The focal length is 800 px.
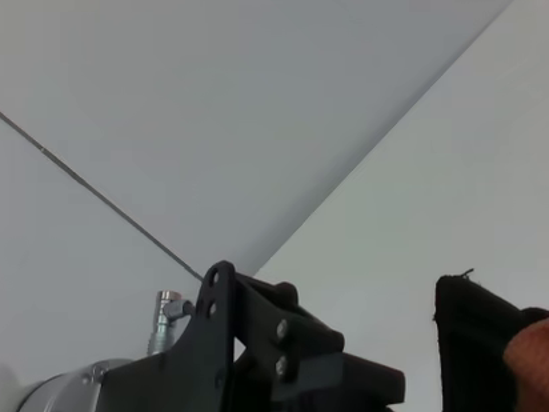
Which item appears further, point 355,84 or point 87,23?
point 355,84

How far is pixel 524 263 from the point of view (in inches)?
20.03

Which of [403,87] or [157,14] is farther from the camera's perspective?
[403,87]

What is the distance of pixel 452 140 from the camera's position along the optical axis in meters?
0.652

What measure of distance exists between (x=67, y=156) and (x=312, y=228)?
8.60 inches

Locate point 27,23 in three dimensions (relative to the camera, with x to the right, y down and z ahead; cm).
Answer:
(-18.8, -13.9, 61.2)

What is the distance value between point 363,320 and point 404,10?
293 mm

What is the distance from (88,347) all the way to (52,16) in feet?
0.953

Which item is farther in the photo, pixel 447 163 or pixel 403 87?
pixel 403 87

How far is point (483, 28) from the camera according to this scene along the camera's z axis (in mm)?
744

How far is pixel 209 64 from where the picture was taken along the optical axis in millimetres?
673

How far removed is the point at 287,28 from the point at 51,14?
0.195m

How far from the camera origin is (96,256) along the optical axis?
2.275 feet

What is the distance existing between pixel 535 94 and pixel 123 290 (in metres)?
0.378

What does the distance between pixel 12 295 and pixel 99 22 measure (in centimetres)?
24.0

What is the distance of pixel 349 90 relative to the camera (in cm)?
72.5

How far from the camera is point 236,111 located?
69.5 cm

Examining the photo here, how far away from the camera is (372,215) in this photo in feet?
2.158

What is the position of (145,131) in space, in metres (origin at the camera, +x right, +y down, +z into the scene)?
(-0.108, -0.063, 0.672)

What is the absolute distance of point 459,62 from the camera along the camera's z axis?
2.386 feet

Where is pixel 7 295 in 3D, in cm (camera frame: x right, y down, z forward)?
(-22.6, 7.5, 67.7)
